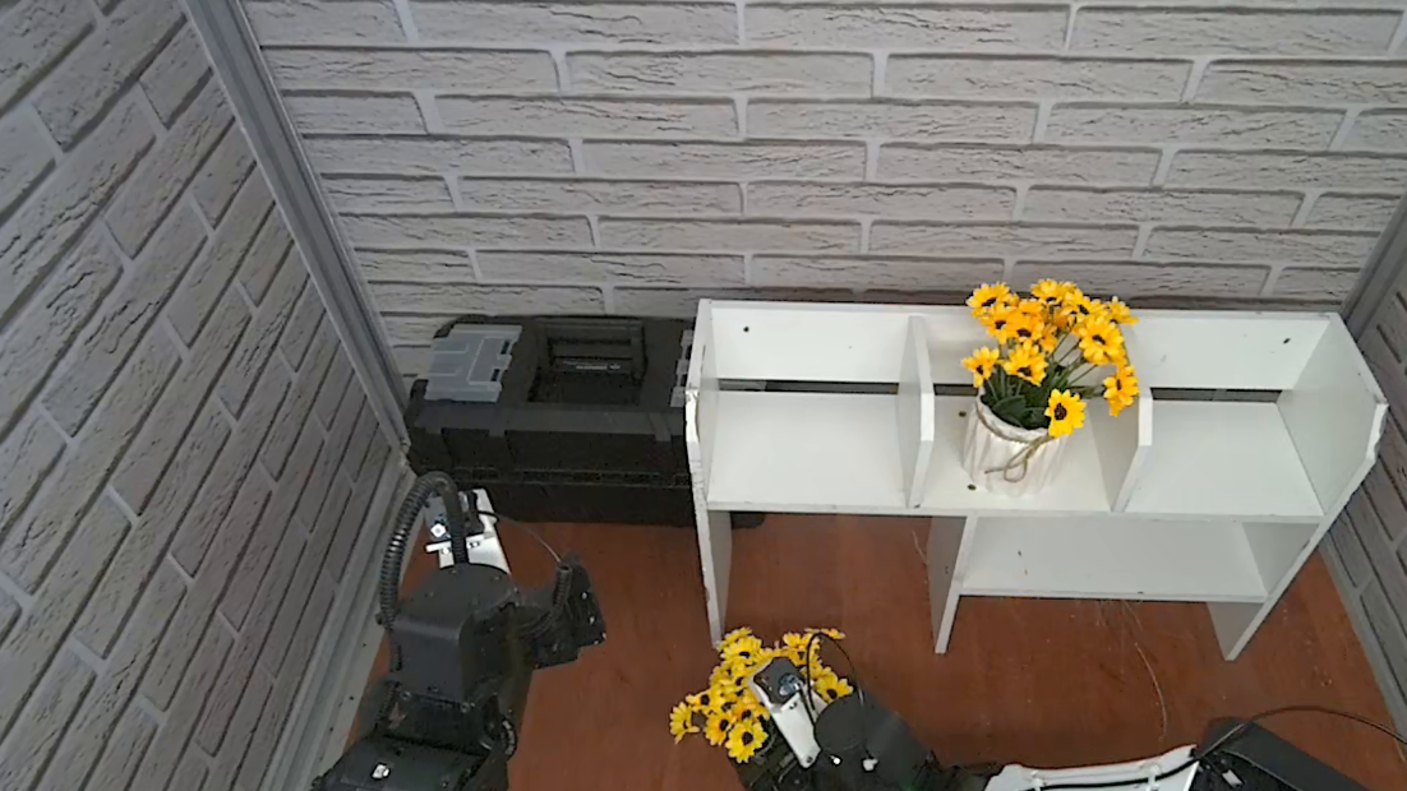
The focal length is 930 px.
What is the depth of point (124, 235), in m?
0.744
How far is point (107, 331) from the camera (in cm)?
72.8
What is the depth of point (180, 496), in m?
0.822
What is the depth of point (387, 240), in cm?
106.8
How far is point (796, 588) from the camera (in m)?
1.070
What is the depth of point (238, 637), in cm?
91.5
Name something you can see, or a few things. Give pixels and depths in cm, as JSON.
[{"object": "white wooden shelf unit", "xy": [1241, 431], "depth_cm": 90.2}, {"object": "black plastic toolbox", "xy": [534, 419], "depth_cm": 101.6}]
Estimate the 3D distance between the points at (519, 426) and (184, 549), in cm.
33.3
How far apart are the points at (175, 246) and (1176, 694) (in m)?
1.059
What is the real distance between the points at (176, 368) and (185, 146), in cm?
20.1
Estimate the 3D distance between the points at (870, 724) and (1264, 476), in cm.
46.4
